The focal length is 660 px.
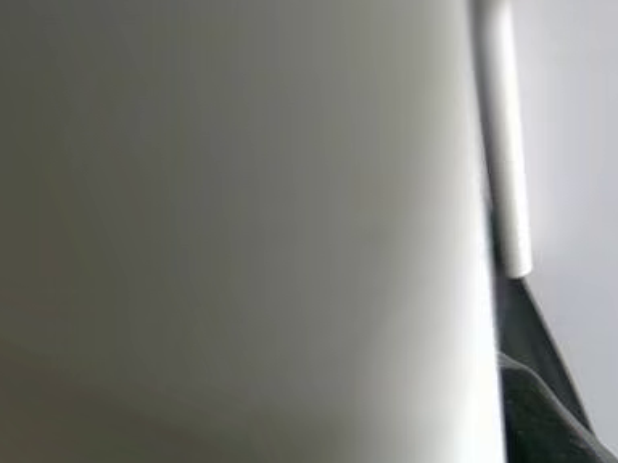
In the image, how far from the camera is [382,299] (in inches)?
2.20

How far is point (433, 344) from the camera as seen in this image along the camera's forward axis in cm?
6.1

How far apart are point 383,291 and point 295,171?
13 millimetres

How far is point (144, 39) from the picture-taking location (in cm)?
4.9

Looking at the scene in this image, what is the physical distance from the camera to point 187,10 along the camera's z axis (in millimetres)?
50

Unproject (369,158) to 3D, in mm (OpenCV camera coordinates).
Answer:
(6, -7, 68)

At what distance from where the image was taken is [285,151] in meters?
0.06

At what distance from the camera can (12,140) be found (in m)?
0.05

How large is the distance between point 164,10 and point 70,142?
0.040 ft

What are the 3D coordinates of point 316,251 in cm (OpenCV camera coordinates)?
(0.0, 0.2, 5.2)

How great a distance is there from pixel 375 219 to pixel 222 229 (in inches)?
0.67

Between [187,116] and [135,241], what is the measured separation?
0.034 ft

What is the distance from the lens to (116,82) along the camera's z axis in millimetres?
49

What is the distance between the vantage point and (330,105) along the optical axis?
0.07 metres

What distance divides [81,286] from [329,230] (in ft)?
0.07

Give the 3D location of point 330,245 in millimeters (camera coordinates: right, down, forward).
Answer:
(2, 1, 53)

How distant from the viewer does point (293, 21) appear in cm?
6.4
